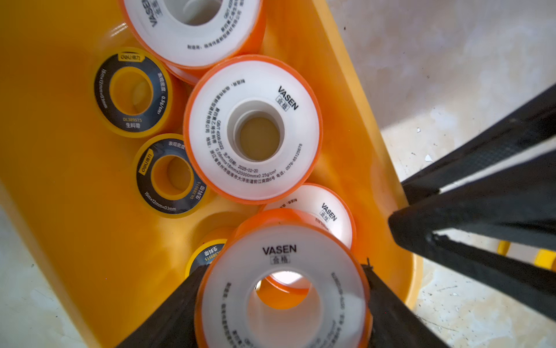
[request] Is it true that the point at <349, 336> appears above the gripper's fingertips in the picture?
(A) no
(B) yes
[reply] (A) no
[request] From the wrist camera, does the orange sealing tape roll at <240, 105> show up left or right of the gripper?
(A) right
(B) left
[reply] (B) left
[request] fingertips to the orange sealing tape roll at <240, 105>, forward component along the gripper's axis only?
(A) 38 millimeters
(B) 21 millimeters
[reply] (A) 38 millimeters
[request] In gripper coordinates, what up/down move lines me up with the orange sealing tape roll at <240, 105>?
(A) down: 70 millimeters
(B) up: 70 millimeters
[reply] (B) up: 70 millimeters
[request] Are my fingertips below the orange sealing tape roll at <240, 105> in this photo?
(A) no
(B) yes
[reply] (B) yes
